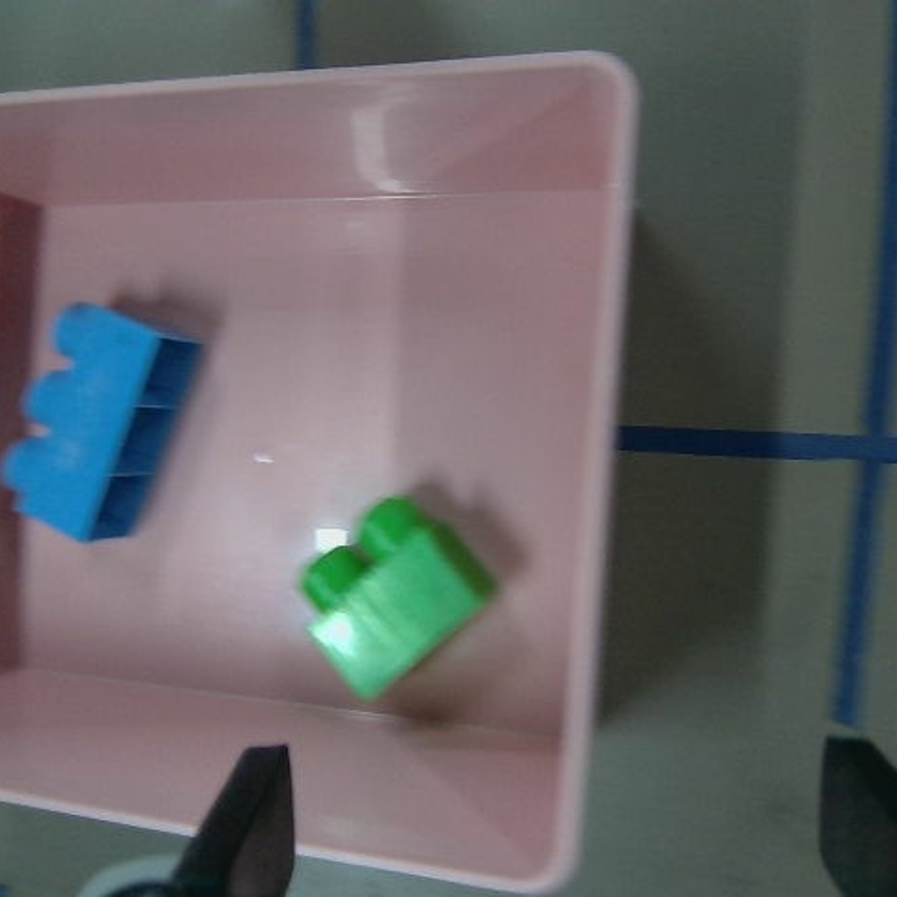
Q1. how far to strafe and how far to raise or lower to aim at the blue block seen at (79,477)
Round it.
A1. Adjust 19 cm left and 3 cm up.

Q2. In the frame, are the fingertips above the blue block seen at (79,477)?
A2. No.

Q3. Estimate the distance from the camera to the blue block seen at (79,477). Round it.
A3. That's 37 cm.

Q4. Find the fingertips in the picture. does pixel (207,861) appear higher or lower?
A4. Pixel (207,861) is lower in the picture.

